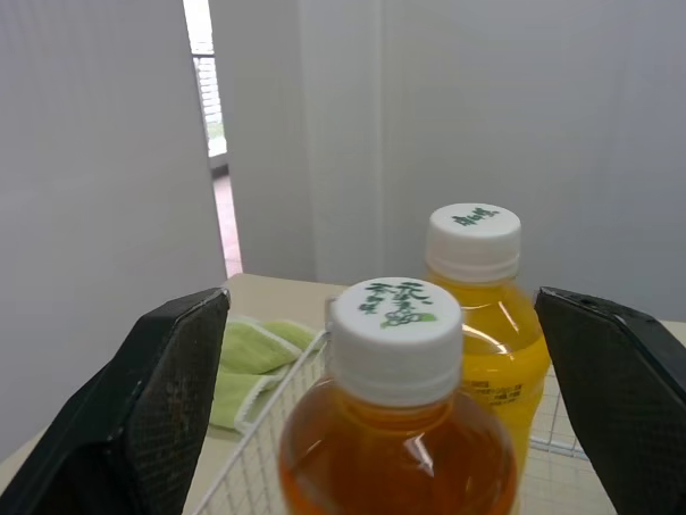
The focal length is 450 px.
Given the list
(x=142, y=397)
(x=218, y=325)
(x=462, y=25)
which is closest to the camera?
(x=142, y=397)

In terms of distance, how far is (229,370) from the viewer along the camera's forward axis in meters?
0.473

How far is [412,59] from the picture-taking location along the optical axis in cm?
82.6

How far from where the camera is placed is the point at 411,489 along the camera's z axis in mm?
93

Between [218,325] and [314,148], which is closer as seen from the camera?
[218,325]

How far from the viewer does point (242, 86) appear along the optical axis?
2.718 ft

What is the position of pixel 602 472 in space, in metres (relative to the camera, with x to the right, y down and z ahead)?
(0.046, 0.038, 0.078)

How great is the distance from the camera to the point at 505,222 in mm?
140

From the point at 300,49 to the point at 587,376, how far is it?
2.617 ft

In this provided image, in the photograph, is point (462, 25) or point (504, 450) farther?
point (462, 25)

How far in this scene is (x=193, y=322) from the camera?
78 mm

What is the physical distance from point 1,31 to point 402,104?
2.006 ft

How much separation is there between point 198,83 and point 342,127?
266 mm

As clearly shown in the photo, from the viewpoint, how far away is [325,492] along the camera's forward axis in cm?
9.8

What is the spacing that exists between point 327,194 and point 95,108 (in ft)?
1.352

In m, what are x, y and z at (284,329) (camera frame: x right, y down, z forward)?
(-0.067, 0.082, 0.517)

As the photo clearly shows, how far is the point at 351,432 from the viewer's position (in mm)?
100

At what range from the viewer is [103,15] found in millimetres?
613

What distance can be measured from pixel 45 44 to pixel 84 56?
0.164 feet

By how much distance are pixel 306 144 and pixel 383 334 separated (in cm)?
77.8

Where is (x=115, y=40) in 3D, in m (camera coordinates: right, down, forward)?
(-0.325, -0.310, 0.634)

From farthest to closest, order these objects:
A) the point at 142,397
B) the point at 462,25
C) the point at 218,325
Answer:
the point at 462,25
the point at 218,325
the point at 142,397
